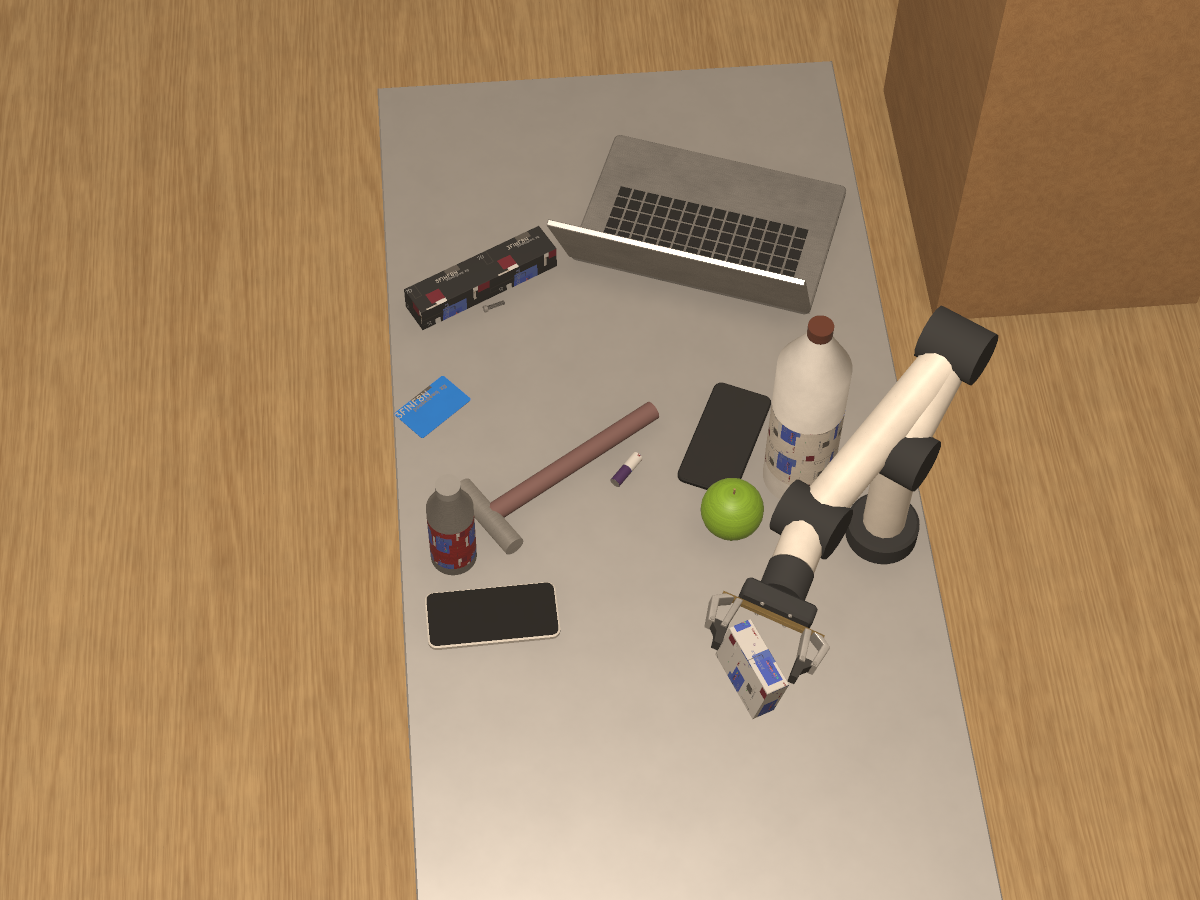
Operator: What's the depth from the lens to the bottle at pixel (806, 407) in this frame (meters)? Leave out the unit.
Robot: 2.56
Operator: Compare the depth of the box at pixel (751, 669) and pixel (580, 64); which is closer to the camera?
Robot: box at pixel (751, 669)
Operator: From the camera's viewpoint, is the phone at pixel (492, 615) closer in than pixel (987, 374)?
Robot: Yes
